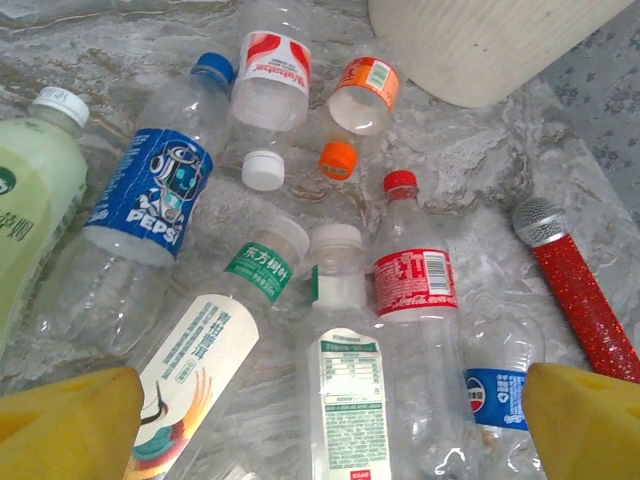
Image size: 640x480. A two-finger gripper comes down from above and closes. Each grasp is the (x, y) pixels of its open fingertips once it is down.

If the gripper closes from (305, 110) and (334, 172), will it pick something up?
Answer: No

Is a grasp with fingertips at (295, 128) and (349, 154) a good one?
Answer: No

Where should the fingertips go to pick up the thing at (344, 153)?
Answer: [[322, 137], [351, 202]]

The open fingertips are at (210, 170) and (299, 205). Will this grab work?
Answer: No

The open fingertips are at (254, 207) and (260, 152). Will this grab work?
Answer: Yes

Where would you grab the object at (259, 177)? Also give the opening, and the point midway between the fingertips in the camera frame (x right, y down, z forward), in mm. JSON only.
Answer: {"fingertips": [[229, 173], [285, 186]], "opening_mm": 45, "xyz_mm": [-54, -49, 317]}

